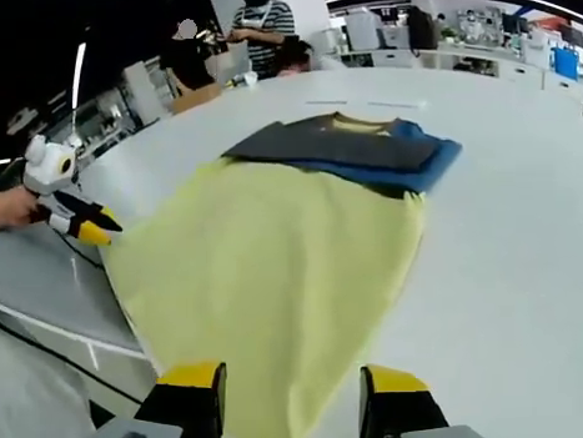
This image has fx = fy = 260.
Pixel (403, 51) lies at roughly 1.803 m from the camera.
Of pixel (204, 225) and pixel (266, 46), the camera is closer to pixel (204, 225).
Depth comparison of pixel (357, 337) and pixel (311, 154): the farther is pixel (311, 154).
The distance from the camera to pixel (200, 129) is 0.739 m.
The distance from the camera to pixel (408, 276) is 0.163 m.
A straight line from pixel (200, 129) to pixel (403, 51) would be 2.016 m long.
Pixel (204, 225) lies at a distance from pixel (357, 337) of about 0.206 m.
